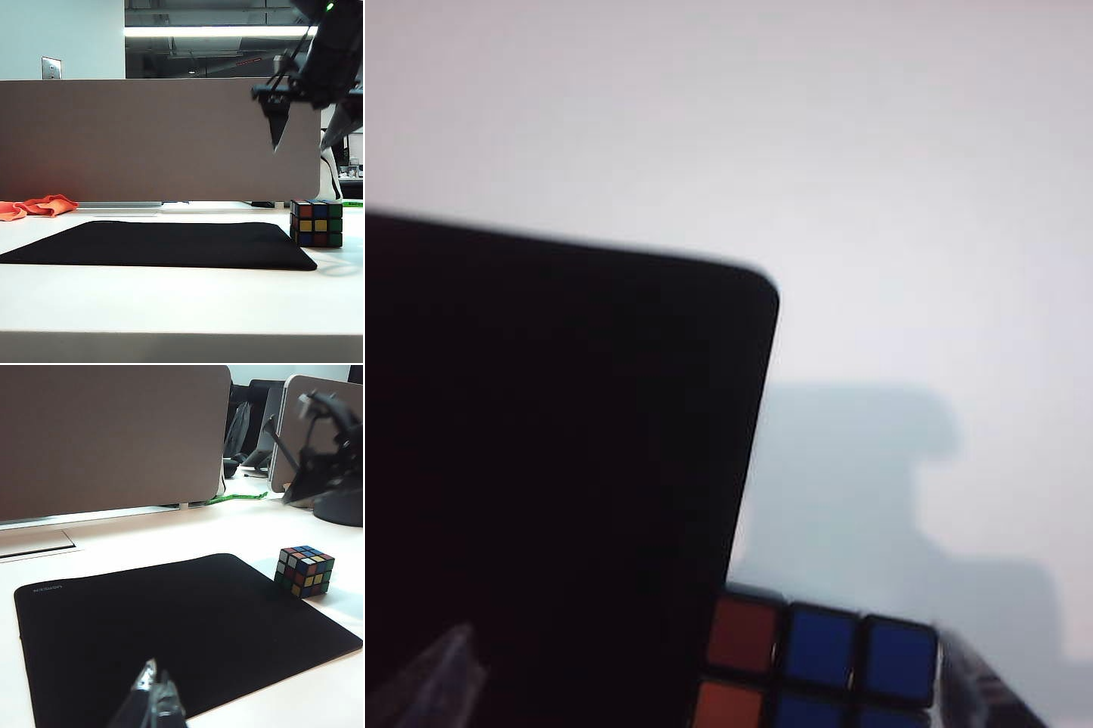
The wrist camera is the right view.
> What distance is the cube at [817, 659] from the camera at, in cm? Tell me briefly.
Depth: 17.2 cm.
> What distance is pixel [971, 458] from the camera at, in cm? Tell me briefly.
Depth: 24.3 cm.
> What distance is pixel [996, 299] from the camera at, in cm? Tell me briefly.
Depth: 26.2 cm.
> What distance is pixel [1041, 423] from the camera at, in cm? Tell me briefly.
Depth: 24.5 cm.
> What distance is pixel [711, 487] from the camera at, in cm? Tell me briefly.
Depth: 24.4 cm.
